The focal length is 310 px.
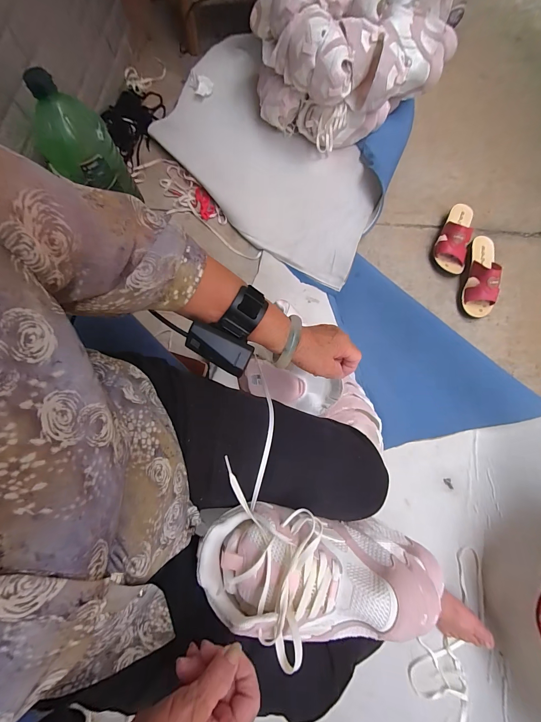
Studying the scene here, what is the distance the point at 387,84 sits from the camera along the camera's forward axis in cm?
77.0

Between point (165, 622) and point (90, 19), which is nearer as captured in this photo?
point (165, 622)

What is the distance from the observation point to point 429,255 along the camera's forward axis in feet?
2.839

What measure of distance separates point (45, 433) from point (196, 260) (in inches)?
7.62

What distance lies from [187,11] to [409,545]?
1552 mm

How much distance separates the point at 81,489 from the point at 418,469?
72.1 centimetres

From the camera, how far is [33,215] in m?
0.187

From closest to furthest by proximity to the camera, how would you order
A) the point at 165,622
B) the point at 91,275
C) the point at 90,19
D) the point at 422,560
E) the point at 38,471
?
1. the point at 38,471
2. the point at 91,275
3. the point at 165,622
4. the point at 422,560
5. the point at 90,19

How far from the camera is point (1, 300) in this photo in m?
0.157

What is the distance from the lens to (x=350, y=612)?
1.030 feet

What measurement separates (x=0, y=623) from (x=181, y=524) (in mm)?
184

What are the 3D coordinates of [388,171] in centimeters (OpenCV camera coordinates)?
(34.0, -54.4, 89.7)

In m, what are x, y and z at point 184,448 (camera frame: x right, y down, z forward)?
(-0.097, 0.099, 0.341)

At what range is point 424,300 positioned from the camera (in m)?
0.846

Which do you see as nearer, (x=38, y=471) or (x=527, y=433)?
(x=38, y=471)

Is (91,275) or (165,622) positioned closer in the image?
(91,275)

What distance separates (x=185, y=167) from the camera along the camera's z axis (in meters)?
0.954

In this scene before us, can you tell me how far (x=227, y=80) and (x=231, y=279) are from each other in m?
1.131

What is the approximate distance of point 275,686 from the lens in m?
0.357

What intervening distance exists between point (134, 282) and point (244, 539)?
0.293 metres

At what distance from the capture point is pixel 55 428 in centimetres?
17.9

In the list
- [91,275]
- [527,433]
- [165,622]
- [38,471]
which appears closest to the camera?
[38,471]

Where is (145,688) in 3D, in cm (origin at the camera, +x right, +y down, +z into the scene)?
(-12.9, 33.8, 31.0)
